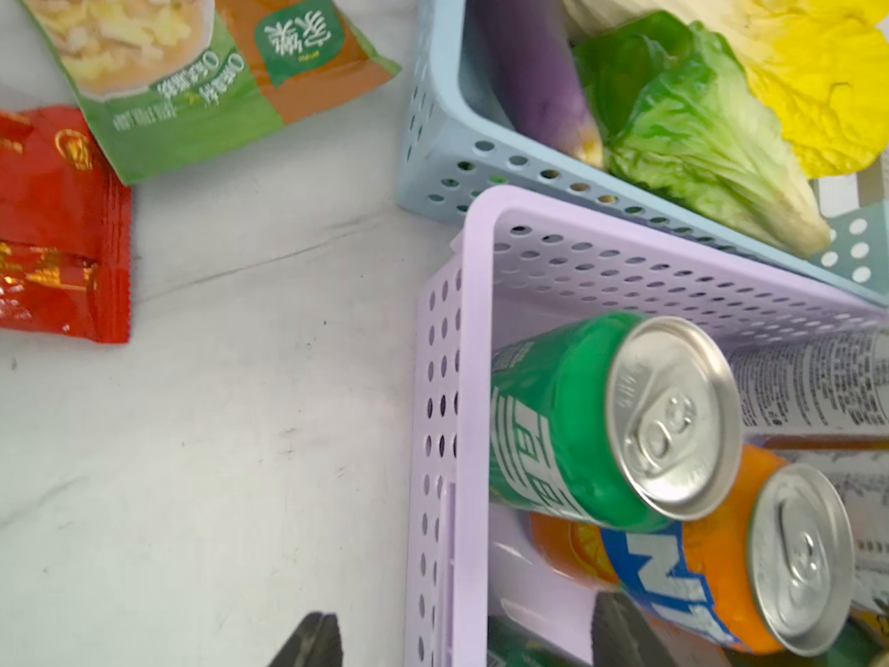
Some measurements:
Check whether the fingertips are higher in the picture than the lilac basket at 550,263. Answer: No.
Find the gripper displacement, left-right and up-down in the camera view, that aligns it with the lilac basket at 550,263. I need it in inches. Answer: 2.0 inches right / 1.2 inches up.
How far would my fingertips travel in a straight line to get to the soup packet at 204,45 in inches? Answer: 8.4 inches.
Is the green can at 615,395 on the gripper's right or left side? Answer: Right.
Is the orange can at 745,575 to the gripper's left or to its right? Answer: Right.
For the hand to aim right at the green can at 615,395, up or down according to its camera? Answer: Up.
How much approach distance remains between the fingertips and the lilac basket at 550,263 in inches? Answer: 5.3 inches.
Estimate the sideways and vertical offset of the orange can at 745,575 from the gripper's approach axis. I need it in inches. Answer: 3.8 inches right / 1.3 inches down.
